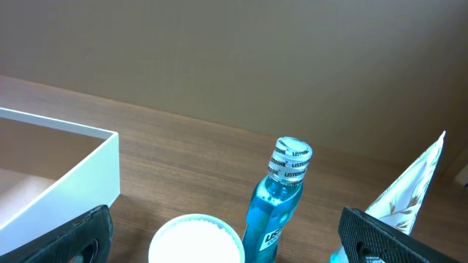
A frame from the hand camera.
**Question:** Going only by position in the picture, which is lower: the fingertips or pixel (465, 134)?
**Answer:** The fingertips

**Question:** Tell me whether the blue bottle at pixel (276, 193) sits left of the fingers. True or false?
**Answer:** False

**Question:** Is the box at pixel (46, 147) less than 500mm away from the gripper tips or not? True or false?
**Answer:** True

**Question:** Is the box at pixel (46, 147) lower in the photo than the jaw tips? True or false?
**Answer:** False

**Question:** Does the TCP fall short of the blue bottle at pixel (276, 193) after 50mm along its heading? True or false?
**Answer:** True

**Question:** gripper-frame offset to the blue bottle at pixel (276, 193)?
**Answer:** Right 37mm, down 61mm, forward 88mm

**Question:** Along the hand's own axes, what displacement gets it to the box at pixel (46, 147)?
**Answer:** Left 251mm, down 80mm, forward 204mm

